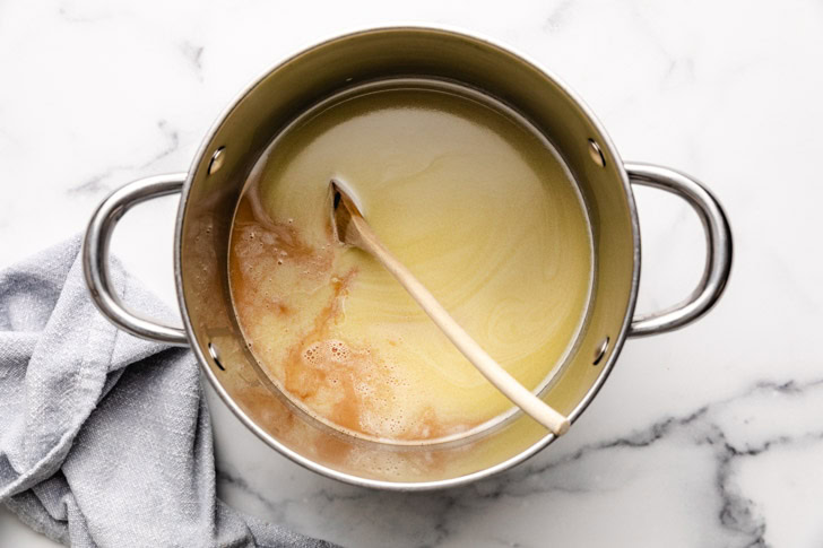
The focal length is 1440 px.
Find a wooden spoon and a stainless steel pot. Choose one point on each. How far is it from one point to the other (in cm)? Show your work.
Wooden spoon: at (431, 305), depth ≈ 78.5 cm
Stainless steel pot: at (260, 131), depth ≈ 82.5 cm
Difference across the image ≈ 13.8 cm
Depth difference = 82.5 - 78.5 = 4.0 cm
Straight-line distance = √(difference across the image² + depth difference²) = √(13.8² + 4.0²) = 14.4 cm
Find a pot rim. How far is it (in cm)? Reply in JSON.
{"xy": [367, 480], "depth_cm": 75.7}
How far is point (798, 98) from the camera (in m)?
0.860
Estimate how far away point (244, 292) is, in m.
0.845
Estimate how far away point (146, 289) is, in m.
0.853
